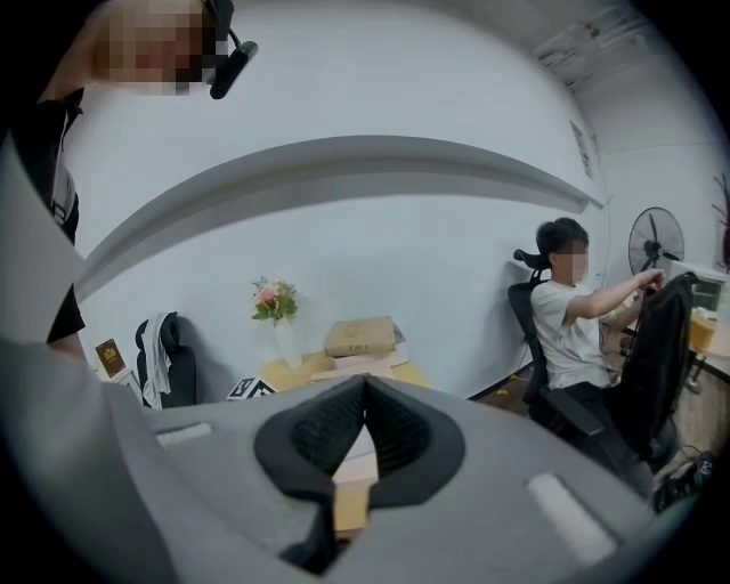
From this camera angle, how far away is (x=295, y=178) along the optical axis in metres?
0.559

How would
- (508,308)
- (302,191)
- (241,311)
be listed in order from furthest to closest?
(508,308)
(241,311)
(302,191)

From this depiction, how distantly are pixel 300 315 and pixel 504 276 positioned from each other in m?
1.082

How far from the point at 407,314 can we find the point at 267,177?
810 mm

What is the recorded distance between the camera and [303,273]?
642 mm

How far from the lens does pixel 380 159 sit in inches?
23.26

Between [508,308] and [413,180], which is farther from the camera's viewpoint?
[508,308]

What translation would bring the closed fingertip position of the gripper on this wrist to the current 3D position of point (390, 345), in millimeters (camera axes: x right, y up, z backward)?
(85, -105, -381)

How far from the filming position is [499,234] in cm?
75.3

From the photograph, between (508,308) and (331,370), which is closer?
(331,370)

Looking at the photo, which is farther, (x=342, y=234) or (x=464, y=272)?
(x=464, y=272)

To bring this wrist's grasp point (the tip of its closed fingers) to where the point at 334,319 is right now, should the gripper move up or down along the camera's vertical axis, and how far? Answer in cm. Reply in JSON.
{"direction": "down", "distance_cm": 6.7}

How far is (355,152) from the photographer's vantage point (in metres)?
0.522

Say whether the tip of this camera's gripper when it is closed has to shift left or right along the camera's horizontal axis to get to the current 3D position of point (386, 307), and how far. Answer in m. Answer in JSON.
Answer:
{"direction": "right", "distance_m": 0.102}

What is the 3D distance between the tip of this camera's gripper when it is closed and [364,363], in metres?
0.449

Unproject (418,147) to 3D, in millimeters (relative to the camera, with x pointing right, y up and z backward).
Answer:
(202, 535, -517)

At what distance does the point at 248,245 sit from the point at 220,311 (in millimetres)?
314

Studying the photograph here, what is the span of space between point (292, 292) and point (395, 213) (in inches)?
19.65

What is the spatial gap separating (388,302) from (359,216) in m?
0.371

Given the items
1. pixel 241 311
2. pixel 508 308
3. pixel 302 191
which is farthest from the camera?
pixel 508 308

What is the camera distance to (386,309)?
2.392 ft

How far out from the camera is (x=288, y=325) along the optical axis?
0.596 m

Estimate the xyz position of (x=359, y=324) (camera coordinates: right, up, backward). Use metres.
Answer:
(-0.015, -0.121, -0.614)

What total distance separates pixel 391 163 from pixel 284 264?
1.935 ft

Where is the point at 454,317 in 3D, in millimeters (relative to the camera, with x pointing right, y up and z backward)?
(458, -134, -806)

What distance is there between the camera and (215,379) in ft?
2.186

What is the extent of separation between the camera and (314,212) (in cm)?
60.0
